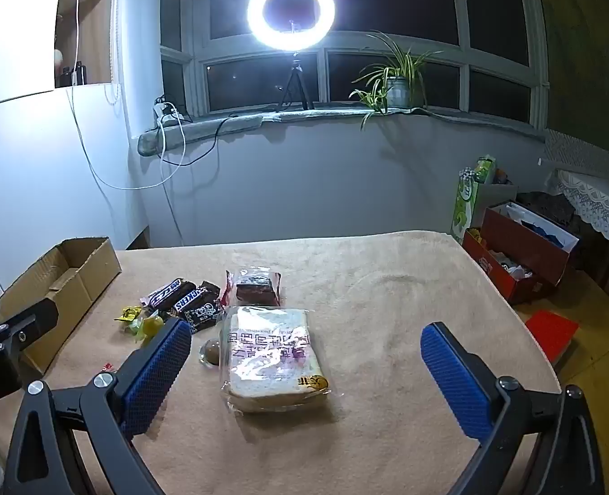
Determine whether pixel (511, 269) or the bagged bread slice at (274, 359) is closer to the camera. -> bagged bread slice at (274, 359)
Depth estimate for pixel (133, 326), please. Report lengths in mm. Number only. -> 285
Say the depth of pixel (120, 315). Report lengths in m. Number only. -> 0.311
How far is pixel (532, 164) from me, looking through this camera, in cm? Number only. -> 77.8
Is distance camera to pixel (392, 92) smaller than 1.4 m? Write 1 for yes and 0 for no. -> 1
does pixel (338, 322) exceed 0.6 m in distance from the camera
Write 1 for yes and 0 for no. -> 0
